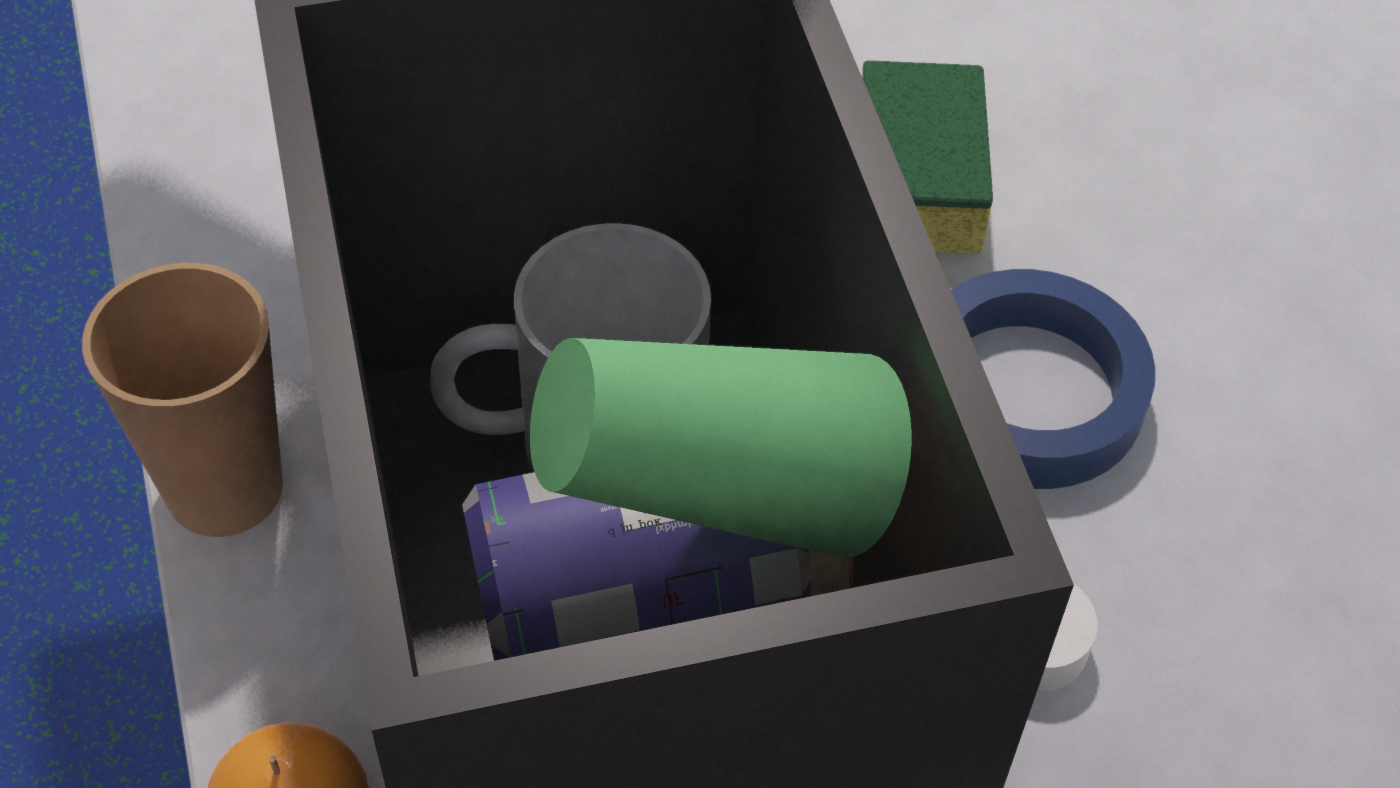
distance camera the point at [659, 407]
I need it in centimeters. 58.0
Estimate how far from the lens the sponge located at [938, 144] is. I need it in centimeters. 90.2
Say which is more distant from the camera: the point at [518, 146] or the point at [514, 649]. point at [518, 146]
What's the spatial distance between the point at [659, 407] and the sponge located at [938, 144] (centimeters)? 36.5
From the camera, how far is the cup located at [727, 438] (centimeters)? 58.8
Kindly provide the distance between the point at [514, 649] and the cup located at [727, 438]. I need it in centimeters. 12.3
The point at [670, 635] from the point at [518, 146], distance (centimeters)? 29.0
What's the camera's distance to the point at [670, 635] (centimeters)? 53.6
